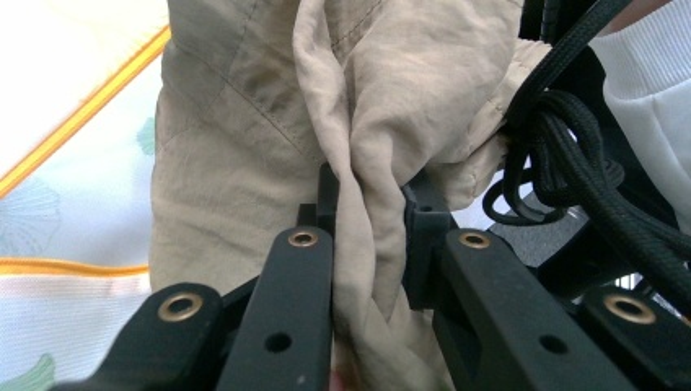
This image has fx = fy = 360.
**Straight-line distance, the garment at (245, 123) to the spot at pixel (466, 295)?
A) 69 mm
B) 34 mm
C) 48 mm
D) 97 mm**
D

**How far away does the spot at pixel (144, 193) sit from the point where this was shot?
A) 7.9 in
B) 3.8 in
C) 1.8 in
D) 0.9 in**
A

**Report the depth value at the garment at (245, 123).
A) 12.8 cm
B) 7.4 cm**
A

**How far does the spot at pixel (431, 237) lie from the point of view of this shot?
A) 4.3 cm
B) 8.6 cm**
B

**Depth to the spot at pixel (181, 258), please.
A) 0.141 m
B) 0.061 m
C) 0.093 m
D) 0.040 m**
A

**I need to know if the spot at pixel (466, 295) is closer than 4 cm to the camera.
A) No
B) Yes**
A

